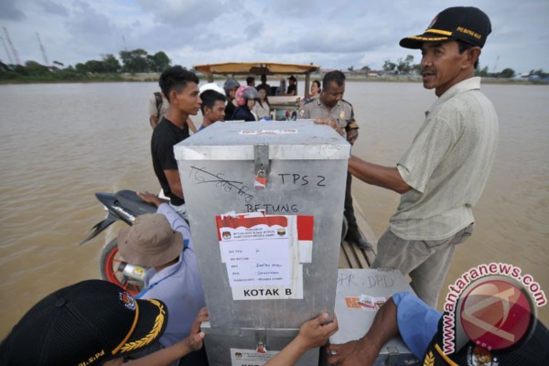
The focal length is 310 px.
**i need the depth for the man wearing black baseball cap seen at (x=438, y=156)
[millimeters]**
1183 mm

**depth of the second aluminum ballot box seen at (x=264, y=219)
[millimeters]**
860 mm

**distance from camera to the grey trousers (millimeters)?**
1477 mm

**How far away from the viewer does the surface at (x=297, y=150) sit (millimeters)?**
785 mm

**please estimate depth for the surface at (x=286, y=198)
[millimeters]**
837 mm

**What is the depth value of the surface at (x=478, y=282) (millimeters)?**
796 mm

